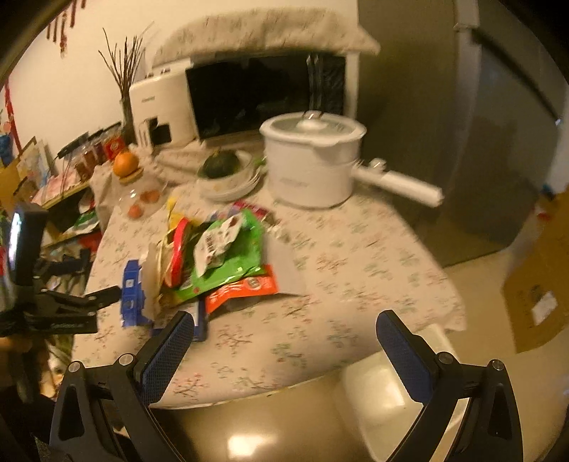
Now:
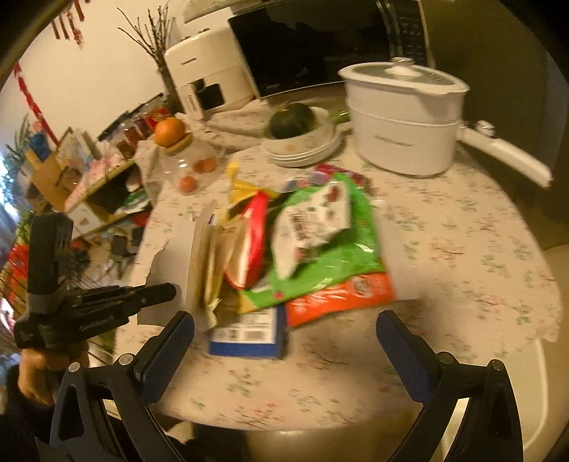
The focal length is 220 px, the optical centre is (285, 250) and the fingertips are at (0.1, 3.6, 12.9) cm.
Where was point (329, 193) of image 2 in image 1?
[230, 222]
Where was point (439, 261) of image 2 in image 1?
[323, 269]
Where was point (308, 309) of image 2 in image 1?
[218, 298]
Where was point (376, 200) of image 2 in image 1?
[273, 227]
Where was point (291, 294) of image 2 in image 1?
[205, 289]
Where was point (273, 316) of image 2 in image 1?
[196, 307]
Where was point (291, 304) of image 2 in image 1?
[208, 297]
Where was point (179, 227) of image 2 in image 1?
[128, 247]
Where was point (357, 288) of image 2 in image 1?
[250, 284]
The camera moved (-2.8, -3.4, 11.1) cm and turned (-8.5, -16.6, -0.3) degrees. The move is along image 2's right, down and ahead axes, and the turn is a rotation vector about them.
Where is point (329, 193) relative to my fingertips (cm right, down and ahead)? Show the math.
Match in image 1: (230, 222)
Lens distortion: too large to triangulate
Depth by eye ≈ 20.3 cm
Right of the camera ≈ 4.2 cm
Down from the camera ≈ -5.4 cm
From the fingertips = (right, down, depth) − fingertips = (4.2, -5.4, 20.3) − (0.1, 3.6, 12.9) = (4.1, -9.0, 7.4) cm
Would closing now pinch that exact spot? no
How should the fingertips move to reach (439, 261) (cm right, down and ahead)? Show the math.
Match in image 1: (323, 269)
Lens distortion: too large to triangulate
Depth by eye ≈ 23.7 cm
Right of the camera ≈ 20.1 cm
Down from the camera ≈ 1.5 cm
From the fingertips = (right, down, depth) − fingertips = (20.1, 1.5, 23.7) − (0.1, 3.6, 12.9) = (20.0, -2.1, 10.8) cm
Would closing now pinch that exact spot? no
